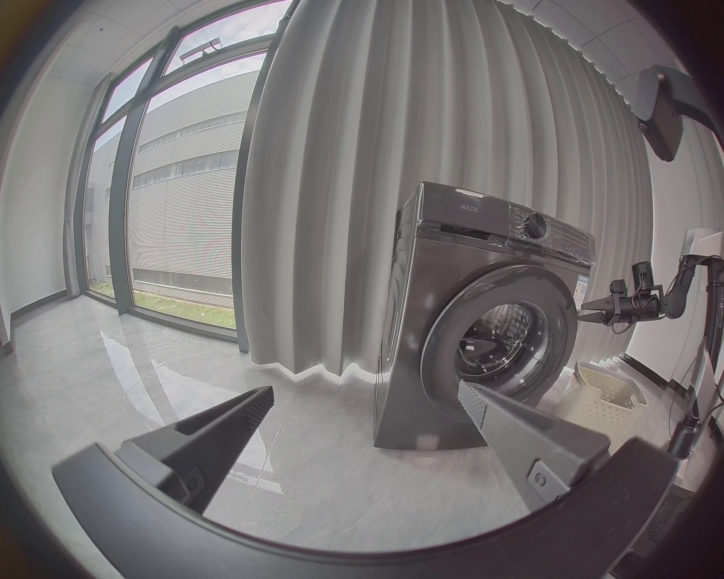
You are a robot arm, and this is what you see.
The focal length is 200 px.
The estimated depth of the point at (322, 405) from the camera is 77.4 centimeters.
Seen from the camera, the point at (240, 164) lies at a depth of 76.3 centimeters.
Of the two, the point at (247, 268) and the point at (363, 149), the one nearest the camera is the point at (363, 149).
